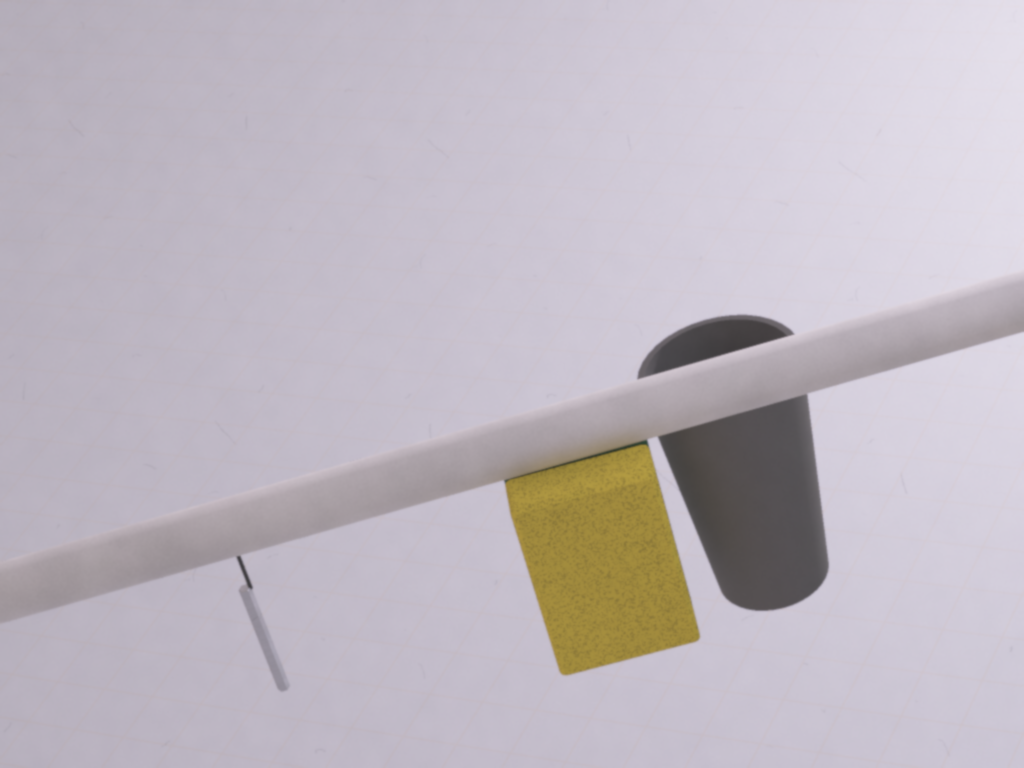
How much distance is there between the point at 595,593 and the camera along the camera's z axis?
1226 mm

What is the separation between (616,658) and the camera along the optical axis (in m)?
1.246

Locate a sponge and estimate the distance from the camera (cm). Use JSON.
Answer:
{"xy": [602, 558], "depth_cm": 121.6}

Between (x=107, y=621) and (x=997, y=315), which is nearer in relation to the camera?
(x=997, y=315)

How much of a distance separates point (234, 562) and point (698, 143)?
0.451 metres

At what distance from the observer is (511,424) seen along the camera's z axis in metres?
1.206

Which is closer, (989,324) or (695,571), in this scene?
(989,324)

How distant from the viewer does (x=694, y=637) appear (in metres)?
1.245

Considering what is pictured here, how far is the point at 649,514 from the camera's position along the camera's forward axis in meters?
1.207

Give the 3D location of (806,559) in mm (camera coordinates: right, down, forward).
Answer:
(118, 70, 1271)

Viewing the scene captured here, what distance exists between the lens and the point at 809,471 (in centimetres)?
125.2

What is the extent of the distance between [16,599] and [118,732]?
1.845 feet

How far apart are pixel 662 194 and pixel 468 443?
2.837 feet

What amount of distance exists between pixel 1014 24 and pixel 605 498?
99.5 cm

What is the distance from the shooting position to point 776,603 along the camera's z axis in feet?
4.196

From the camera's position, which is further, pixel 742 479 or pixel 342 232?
pixel 342 232

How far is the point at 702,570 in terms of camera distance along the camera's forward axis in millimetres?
1746

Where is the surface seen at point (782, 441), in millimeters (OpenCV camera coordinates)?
(105, 22, 1228)
